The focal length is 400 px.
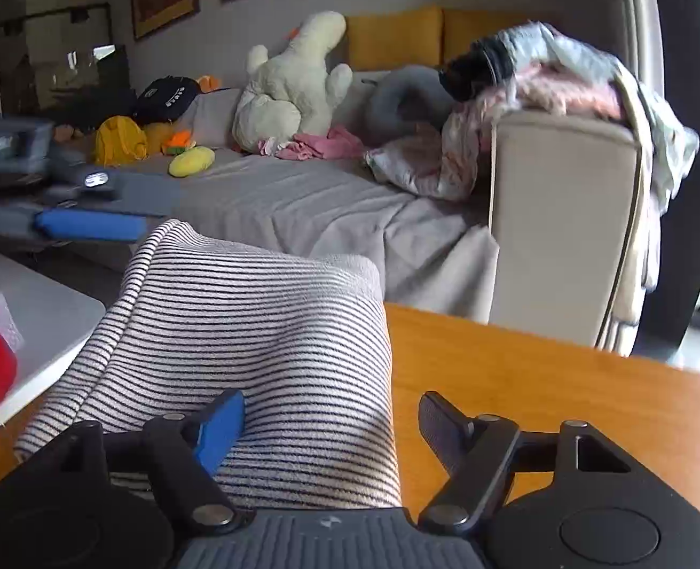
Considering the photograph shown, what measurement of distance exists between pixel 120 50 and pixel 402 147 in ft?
7.195

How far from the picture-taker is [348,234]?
2.564ft

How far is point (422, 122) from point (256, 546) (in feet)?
2.627

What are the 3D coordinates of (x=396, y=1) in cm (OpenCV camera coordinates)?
(16.8, -95.7, 109.2)

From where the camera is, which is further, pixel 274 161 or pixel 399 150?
pixel 274 161

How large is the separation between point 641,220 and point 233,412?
71.7cm

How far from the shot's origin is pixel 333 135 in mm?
1056

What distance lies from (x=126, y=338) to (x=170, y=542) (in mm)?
164

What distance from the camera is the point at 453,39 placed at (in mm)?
937

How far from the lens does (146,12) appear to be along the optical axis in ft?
5.290

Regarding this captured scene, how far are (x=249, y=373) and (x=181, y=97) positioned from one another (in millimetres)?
1894

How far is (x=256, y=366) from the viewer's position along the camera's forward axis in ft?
0.524

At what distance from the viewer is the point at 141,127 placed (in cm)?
169.5

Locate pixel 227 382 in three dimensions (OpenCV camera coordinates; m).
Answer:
(-0.051, 0.040, 0.157)

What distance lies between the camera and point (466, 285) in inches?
27.79

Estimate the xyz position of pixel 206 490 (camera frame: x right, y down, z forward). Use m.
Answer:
(-0.024, 0.035, 0.059)

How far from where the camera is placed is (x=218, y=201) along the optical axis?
3.258ft

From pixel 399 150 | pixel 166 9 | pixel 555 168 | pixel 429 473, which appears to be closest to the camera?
pixel 429 473

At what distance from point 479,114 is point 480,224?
185 mm

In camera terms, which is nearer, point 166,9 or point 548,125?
point 548,125

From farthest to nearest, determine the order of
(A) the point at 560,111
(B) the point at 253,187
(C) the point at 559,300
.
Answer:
(B) the point at 253,187
(C) the point at 559,300
(A) the point at 560,111

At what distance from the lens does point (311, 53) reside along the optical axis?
113.3 cm
